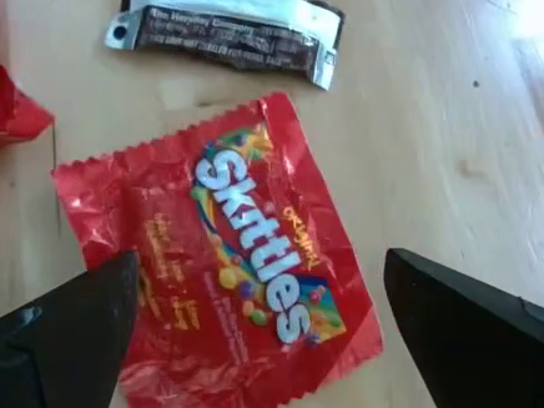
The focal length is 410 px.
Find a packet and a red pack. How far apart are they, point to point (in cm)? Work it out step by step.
Packet: pixel (252, 25), depth ≈ 12.8 cm
Red pack: pixel (257, 327), depth ≈ 11.1 cm
Gap in the image plane ≈ 9.0 cm
Depth gap = 12.8 - 11.1 = 1.7 cm
Straight-line distance = sqrt(gap in the image plane^2 + depth gap^2) = sqrt(9.0^2 + 1.7^2) = 9.2 cm
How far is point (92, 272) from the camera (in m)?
0.088
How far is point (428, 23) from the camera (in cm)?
14.9
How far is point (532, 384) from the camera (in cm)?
6.3
